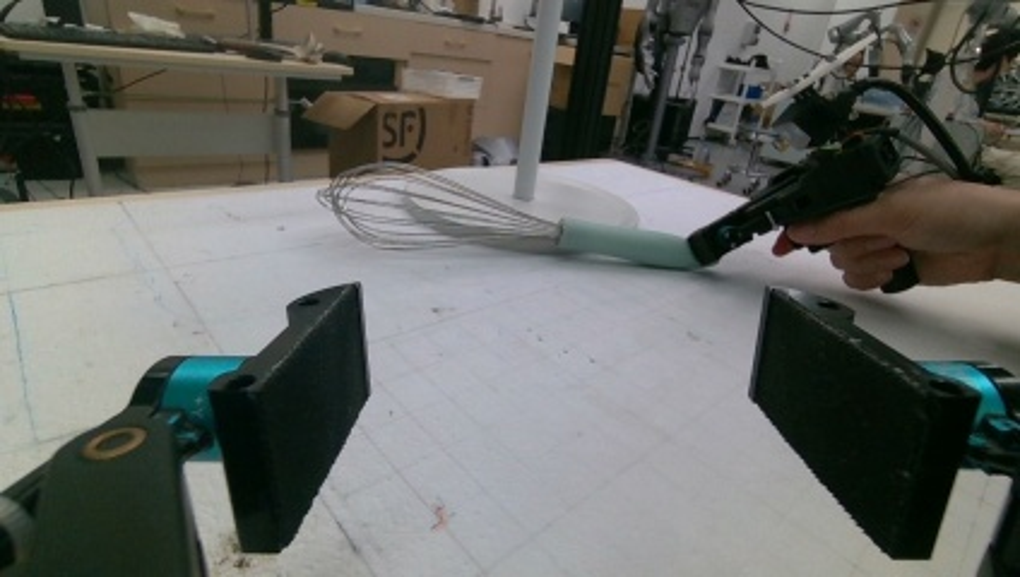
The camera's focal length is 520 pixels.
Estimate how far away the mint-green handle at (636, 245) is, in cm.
39.6
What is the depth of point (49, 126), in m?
1.88
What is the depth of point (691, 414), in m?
0.23
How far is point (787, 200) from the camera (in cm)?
34.1
